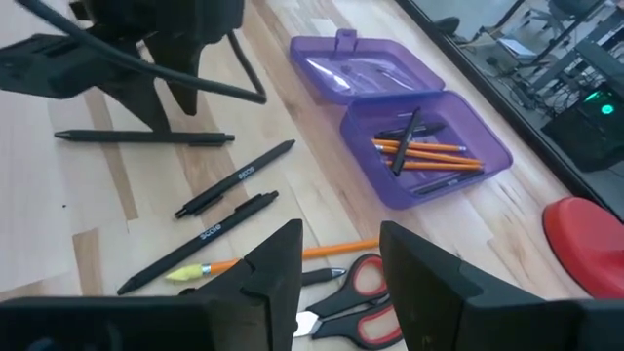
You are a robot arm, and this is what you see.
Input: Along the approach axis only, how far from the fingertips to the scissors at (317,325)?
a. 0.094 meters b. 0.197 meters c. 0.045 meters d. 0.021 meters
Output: a.
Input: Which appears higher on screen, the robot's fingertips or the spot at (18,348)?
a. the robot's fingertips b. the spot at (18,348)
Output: a.
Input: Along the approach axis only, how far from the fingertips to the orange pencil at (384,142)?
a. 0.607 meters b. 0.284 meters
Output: b.
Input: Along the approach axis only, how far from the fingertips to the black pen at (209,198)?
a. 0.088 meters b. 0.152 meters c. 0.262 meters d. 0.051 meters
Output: b.
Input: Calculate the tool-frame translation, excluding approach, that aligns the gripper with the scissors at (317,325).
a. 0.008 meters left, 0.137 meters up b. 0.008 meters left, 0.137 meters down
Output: b.
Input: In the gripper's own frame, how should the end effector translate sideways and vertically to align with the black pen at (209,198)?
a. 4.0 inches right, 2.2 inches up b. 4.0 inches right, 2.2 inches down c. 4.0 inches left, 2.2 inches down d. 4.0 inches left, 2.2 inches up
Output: c.
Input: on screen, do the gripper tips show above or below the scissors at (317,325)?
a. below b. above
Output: b.
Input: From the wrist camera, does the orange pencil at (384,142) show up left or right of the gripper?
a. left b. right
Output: b.
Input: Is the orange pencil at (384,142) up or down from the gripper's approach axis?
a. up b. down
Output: b.
